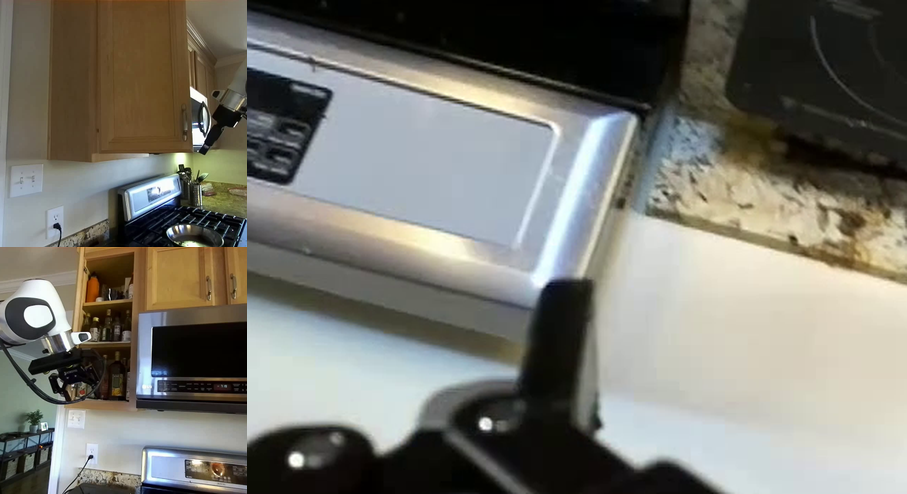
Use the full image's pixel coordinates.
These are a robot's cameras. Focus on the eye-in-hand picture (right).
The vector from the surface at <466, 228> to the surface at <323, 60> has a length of 183 mm.
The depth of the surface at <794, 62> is 763 mm.
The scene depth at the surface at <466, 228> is 737 mm.
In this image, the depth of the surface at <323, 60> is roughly 804 mm.
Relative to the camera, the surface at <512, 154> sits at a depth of 764 mm.
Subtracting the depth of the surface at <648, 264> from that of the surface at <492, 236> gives -158 mm.
